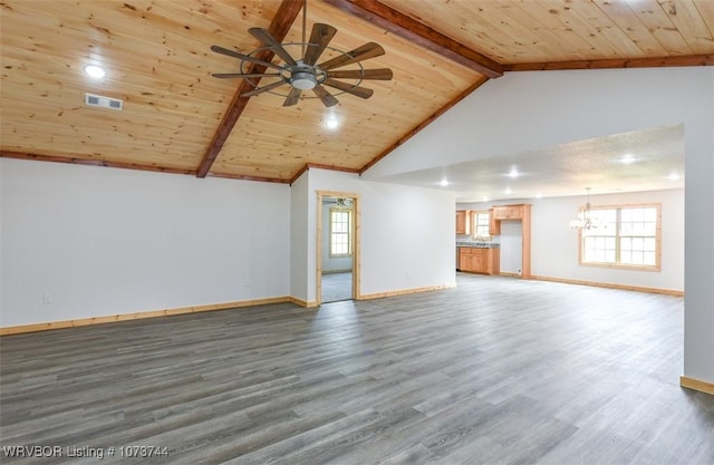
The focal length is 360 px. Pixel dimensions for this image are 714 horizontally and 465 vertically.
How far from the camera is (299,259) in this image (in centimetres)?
697

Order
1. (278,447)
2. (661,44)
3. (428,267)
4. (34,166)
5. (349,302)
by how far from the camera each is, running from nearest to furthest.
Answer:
1. (278,447)
2. (661,44)
3. (34,166)
4. (349,302)
5. (428,267)

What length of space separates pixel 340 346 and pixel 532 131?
139 inches

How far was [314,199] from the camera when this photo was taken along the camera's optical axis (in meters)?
6.77

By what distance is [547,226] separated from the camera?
34.1 feet

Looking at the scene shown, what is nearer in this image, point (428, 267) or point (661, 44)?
point (661, 44)

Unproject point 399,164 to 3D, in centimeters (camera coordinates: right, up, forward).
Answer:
(77, 122, 646)

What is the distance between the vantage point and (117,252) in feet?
18.7

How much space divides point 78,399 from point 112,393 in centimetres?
23

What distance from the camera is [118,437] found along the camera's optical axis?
8.11ft

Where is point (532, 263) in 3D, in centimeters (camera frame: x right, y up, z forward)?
(521, -93, 1072)

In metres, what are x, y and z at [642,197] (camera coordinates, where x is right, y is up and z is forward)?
(6.82, 0.83, 8.66)

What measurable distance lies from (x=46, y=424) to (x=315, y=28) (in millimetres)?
3429

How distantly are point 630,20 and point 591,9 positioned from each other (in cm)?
36

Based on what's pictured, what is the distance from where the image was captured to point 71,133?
4750mm

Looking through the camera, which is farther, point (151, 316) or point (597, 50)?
point (151, 316)

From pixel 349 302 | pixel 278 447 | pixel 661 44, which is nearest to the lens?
pixel 278 447

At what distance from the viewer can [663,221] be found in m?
8.32

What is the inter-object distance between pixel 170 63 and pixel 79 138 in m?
2.13

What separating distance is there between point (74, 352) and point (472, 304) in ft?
20.0

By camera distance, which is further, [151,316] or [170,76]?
[151,316]

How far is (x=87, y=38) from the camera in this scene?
3.39 m

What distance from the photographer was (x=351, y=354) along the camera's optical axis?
413cm
